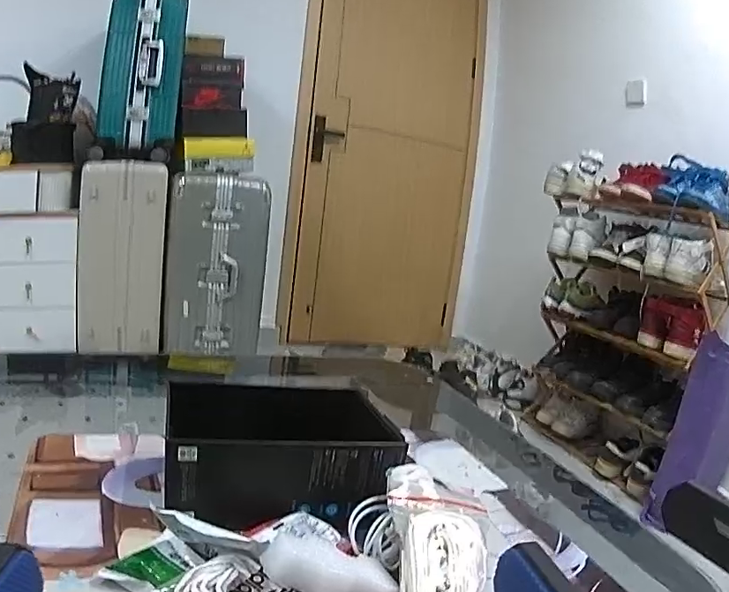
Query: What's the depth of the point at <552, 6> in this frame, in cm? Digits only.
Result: 223.9
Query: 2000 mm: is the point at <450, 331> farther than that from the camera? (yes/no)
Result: yes
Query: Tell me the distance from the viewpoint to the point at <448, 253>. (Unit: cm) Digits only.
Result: 277.5
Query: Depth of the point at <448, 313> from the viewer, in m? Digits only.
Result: 2.855
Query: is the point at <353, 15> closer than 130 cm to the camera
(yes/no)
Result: no
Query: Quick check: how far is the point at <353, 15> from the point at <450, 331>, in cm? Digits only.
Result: 167.1
